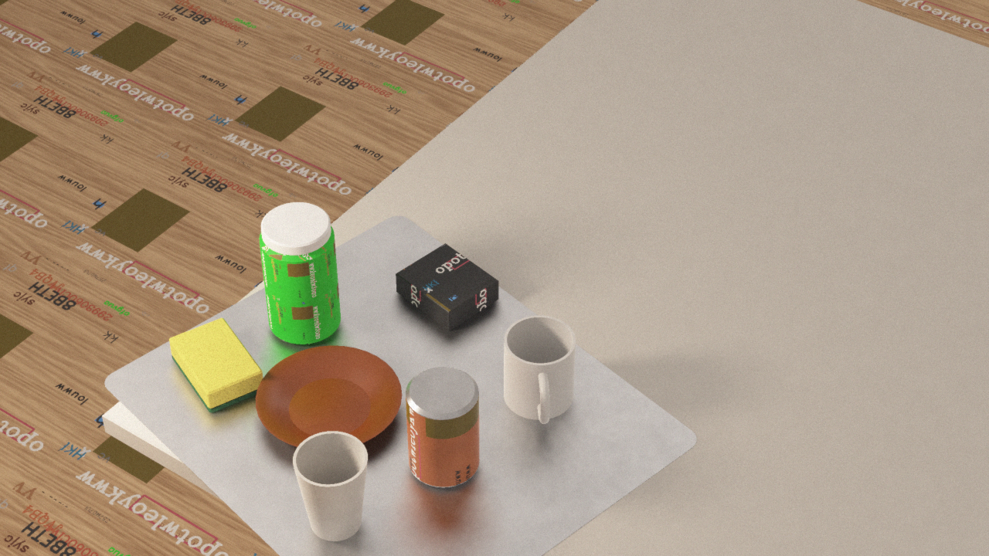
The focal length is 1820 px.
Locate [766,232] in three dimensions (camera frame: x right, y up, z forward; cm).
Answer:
(32.6, 5.4, 217.9)

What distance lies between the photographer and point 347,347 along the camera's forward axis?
78.87 inches

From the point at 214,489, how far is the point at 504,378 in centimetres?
32.9

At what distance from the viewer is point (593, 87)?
2.397 m

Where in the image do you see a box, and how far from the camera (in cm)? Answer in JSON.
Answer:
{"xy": [447, 286], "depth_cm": 206.3}

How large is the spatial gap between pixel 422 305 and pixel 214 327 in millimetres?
236

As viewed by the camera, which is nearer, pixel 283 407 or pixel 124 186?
pixel 283 407

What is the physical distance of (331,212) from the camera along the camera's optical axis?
3.377 metres

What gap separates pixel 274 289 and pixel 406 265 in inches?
8.07

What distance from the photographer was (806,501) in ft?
6.123

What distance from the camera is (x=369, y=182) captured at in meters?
3.443

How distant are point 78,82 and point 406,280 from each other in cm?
181.6

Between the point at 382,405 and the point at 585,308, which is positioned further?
the point at 585,308

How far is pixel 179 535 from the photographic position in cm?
280.5

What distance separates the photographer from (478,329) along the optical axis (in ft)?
6.742

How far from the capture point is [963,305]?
208.5 cm

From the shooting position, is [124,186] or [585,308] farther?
[124,186]

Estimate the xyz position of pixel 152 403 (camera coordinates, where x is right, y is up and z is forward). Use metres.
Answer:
(-0.370, -0.136, 1.969)

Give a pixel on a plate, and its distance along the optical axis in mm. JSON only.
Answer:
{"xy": [328, 394], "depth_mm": 1973}
